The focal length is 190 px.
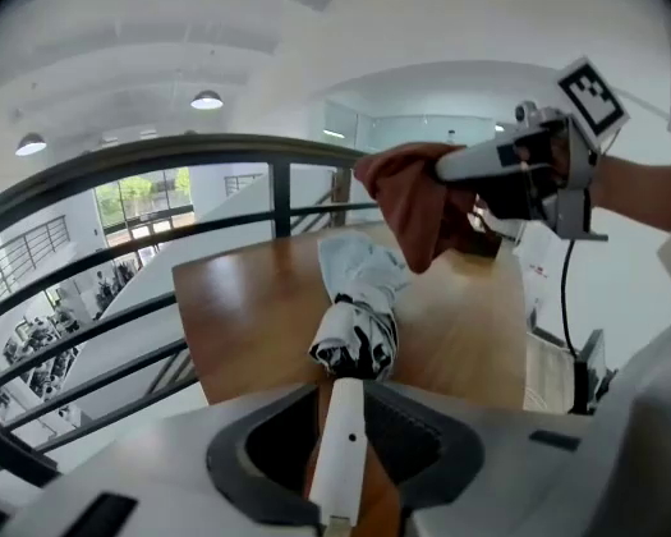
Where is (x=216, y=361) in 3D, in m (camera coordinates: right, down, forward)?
(-0.132, 0.099, 0.179)

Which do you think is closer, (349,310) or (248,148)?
(349,310)

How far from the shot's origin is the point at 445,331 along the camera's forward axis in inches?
9.37

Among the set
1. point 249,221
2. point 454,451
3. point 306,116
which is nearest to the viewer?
point 454,451

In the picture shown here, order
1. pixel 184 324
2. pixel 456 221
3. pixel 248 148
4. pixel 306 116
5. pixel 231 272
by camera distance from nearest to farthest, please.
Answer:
pixel 456 221 < pixel 184 324 < pixel 231 272 < pixel 248 148 < pixel 306 116

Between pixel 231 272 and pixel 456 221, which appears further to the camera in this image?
pixel 231 272

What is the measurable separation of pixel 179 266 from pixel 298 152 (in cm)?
45.3

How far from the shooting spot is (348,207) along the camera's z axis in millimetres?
828

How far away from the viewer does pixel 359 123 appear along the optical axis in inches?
149.11

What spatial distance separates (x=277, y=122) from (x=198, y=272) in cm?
418.5

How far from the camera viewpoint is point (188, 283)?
0.32 m

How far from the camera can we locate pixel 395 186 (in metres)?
0.18

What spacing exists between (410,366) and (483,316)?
191mm

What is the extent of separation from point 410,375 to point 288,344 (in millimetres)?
141

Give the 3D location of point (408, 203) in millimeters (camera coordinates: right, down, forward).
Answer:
(71, -65, 182)

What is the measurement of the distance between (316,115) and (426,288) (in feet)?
12.44

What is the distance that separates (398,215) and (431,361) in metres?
0.17

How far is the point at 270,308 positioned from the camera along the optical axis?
267mm

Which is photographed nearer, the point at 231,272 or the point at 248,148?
the point at 231,272

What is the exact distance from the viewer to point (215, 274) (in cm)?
34.9

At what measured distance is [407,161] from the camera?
0.17 m

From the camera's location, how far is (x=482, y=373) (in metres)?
0.17

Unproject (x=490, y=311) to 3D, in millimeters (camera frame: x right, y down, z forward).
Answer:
(278, 72, 285)
